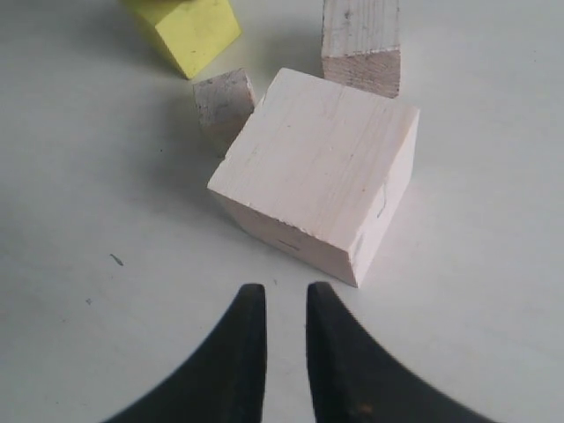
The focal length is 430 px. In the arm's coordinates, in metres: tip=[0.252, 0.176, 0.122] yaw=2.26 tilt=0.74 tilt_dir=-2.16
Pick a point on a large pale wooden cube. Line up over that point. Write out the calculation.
Large pale wooden cube: at (312, 178)
Where the gripper would land: (340, 336)
Gap right in the image ≈ -0.003 m
Gap up in the image ≈ 0.070 m
Image right, in the arm's axes = (cos(yaw), sin(yaw)) = (cos(2.26), sin(2.26)) = (-0.636, 0.772)
Image up, in the arm's axes = (-sin(yaw), cos(yaw)) = (-0.772, -0.636)
Move = gap right × image right + gap up × image up = -0.003 × (-0.636, 0.772) + 0.070 × (-0.772, -0.636) = (-0.052, -0.047) m
Target = tip + move = (0.252, 0.176) + (-0.052, -0.047) = (0.200, 0.129) m
Distance to move = √((-0.052)² + (-0.047)²) = 0.070 m
Lined up already (within 0.02 m)? 0.070 ≥ 0.02, so no
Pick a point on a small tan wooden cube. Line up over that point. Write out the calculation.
Small tan wooden cube: at (224, 97)
Where the gripper would land: (340, 336)
Gap right in the image ≈ -0.071 m
Gap up in the image ≈ 0.153 m
Image right, in the arm's axes = (cos(yaw), sin(yaw)) = (cos(2.26), sin(2.26)) = (-0.636, 0.772)
Image up, in the arm's axes = (-sin(yaw), cos(yaw)) = (-0.772, -0.636)
Move = gap right × image right + gap up × image up = -0.071 × (-0.636, 0.772) + 0.153 × (-0.772, -0.636) = (-0.073, -0.152) m
Target = tip + move = (0.252, 0.176) + (-0.073, -0.152) = (0.179, 0.024) m
Distance to move = √((-0.073)² + (-0.152)²) = 0.169 m
Lined up already (within 0.02 m)? 0.169 ≥ 0.02, so no
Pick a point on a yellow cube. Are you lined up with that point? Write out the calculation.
Yellow cube: at (189, 31)
Where the gripper would land: (340, 336)
Gap right in the image ≈ -0.105 m
Gap up in the image ≈ 0.219 m
Image right, in the arm's axes = (cos(yaw), sin(yaw)) = (cos(2.26), sin(2.26)) = (-0.636, 0.772)
Image up, in the arm's axes = (-sin(yaw), cos(yaw)) = (-0.772, -0.636)
Move = gap right × image right + gap up × image up = -0.105 × (-0.636, 0.772) + 0.219 × (-0.772, -0.636) = (-0.102, -0.220) m
Target = tip + move = (0.252, 0.176) + (-0.102, -0.220) = (0.150, -0.044) m
Distance to move = √((-0.102)² + (-0.220)²) = 0.242 m
Lined up (within 0.02 m)? 0.242 ≥ 0.02, so no
